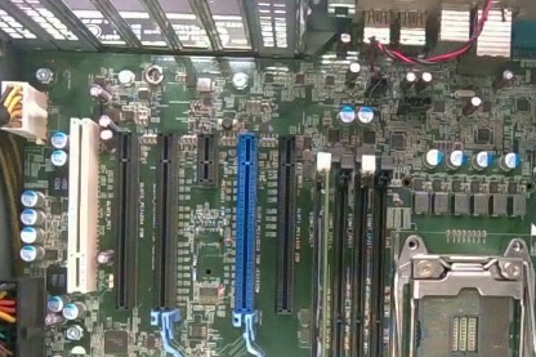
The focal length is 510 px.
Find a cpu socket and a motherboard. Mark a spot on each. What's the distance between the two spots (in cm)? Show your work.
Cpu socket: at (463, 340), depth: about 26.8 cm
Motherboard: at (340, 227), depth: about 26.6 cm
Offset across the image: about 8.8 cm
Depth offset = 26.8 - 26.6 = 0.2 cm
Distance = sqrt(offset across the image^2 + depth offset^2) = sqrt(8.8^2 + 0.2^2) = 8.8 cm
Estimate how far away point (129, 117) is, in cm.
26.1
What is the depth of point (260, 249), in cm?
26.6
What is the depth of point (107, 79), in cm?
26.2
